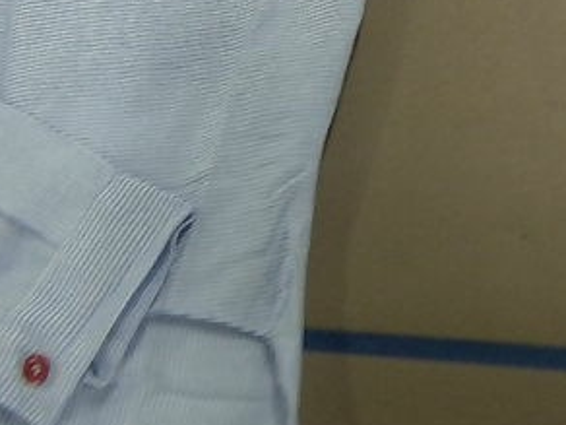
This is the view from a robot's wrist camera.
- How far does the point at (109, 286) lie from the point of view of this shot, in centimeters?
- 40.1 cm.
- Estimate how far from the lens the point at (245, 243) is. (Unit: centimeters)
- 39.3 cm.
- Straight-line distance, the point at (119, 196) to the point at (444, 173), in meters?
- 0.149 m.
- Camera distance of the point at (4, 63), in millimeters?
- 452 mm.
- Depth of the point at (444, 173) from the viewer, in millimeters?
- 397 mm.
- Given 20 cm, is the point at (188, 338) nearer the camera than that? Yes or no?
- No.
